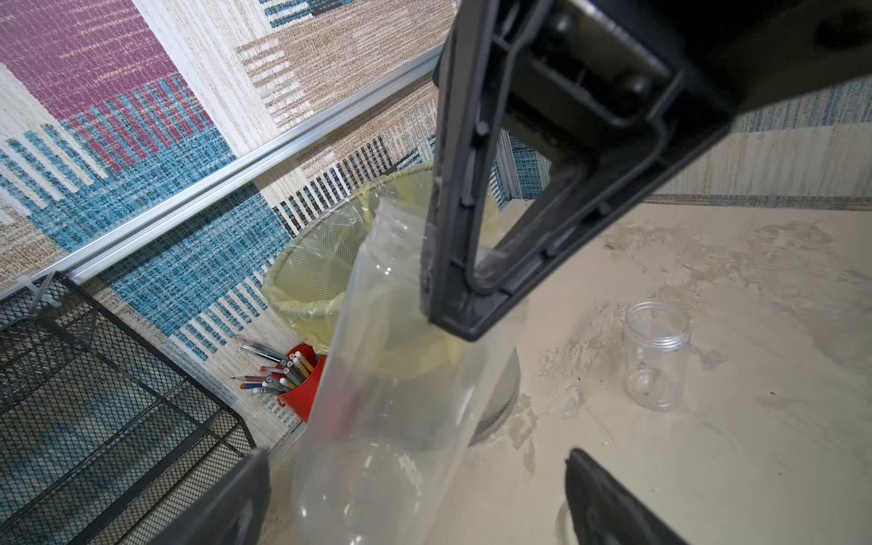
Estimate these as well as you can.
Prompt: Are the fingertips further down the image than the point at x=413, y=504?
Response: no

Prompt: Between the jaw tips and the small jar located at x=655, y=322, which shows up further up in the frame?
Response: the small jar located at x=655, y=322

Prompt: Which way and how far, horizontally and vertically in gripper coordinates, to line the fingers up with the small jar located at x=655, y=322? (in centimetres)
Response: 25.1 centimetres right; 11.2 centimetres down

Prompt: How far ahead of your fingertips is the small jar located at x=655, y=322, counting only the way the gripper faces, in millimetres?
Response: 203 millimetres

